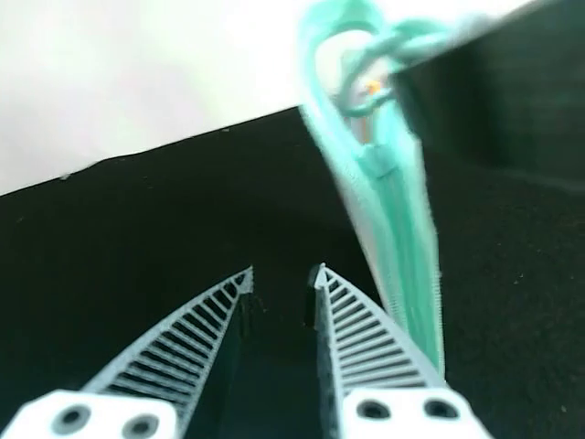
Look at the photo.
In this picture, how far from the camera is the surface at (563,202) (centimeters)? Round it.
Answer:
I'd say 33 cm.
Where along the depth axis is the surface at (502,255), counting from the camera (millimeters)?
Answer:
I'd say 316 mm.
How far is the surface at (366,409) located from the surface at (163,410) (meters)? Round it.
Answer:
Close to 0.04 m.
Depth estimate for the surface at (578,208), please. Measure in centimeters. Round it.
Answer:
32 cm, roughly.
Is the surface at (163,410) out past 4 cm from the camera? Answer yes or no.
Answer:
Yes.
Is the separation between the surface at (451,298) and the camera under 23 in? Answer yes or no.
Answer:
Yes.
